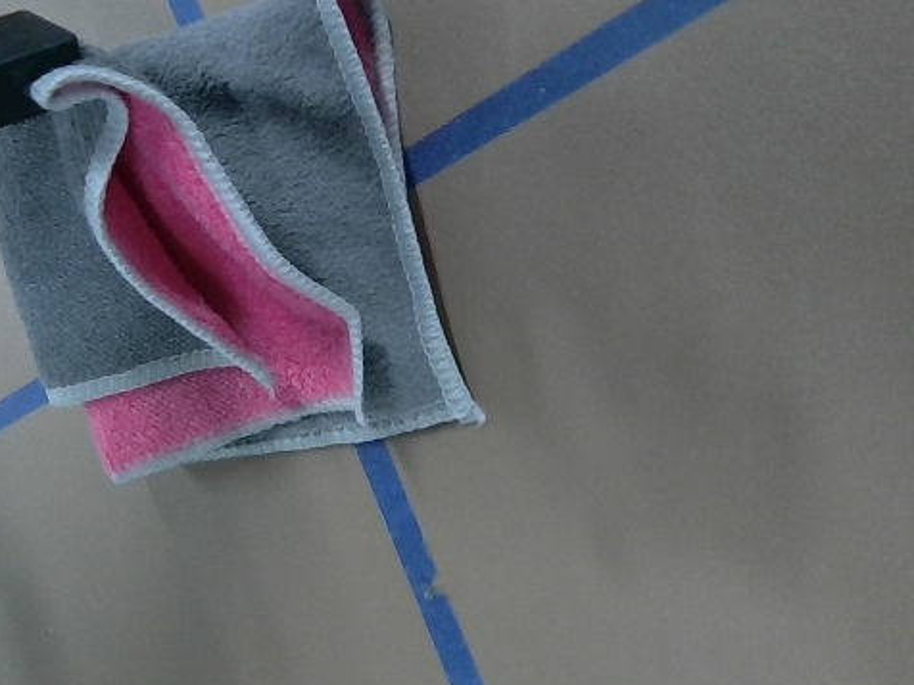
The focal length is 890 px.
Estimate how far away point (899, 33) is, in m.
0.173
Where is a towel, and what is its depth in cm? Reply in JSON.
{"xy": [208, 242], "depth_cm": 22.9}
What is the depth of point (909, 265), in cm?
17.5
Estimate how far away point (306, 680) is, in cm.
26.2
